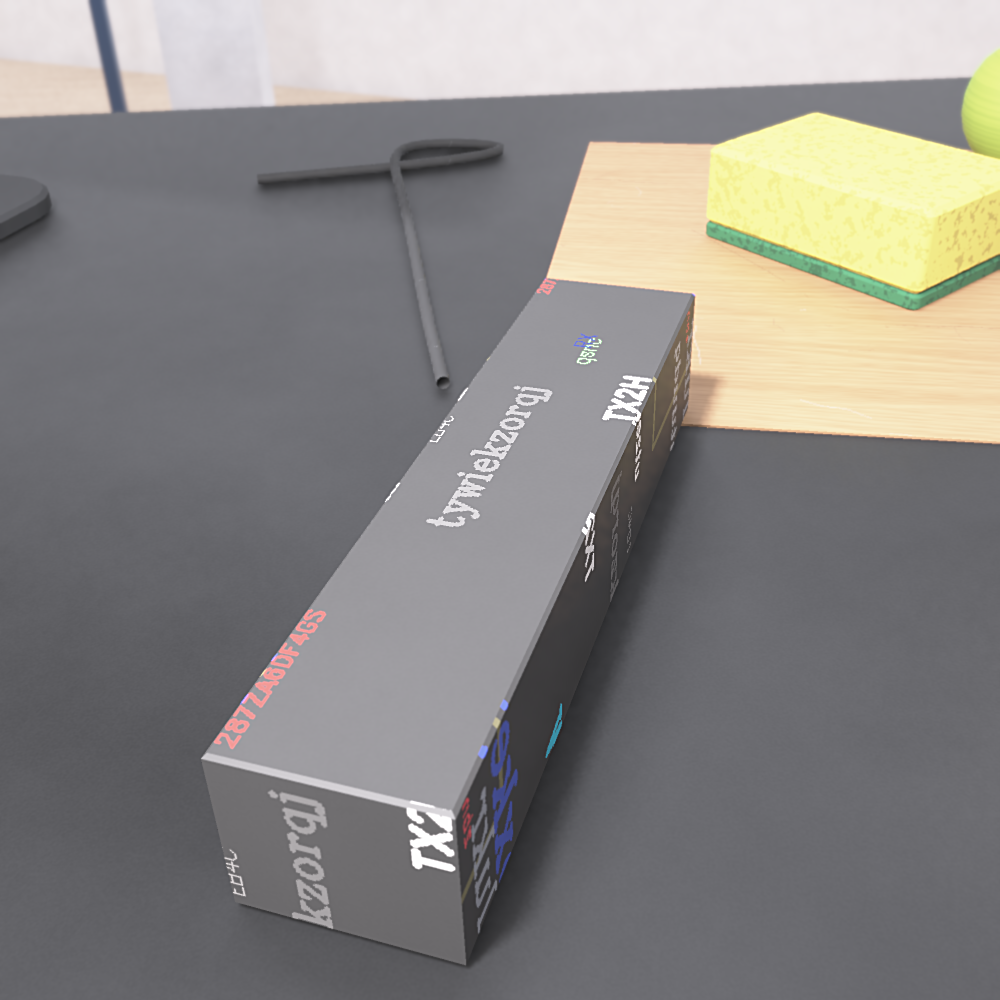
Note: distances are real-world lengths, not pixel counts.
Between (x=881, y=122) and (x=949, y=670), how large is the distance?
40.7cm

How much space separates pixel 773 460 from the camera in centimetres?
34.0

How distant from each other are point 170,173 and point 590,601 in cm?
38.8

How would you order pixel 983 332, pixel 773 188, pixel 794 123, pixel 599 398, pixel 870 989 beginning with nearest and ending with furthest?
pixel 870 989 < pixel 599 398 < pixel 983 332 < pixel 773 188 < pixel 794 123

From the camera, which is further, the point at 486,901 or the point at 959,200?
the point at 959,200

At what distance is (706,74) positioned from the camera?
119.06 inches

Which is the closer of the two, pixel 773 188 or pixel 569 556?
pixel 569 556

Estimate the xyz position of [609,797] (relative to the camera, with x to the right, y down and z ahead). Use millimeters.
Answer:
(22, 59, 238)

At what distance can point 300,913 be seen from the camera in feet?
0.701

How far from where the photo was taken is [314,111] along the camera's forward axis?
638 mm

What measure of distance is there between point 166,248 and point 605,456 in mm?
282

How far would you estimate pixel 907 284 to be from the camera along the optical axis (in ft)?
1.348

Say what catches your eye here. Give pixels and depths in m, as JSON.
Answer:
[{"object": "sponge", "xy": [859, 207], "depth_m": 0.414}]

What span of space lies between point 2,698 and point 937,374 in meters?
0.284

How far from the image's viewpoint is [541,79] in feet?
10.527

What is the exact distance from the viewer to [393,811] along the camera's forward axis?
189 mm

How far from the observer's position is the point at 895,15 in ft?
9.111

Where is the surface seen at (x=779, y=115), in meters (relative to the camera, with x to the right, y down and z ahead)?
(0.142, -0.195, 0.608)
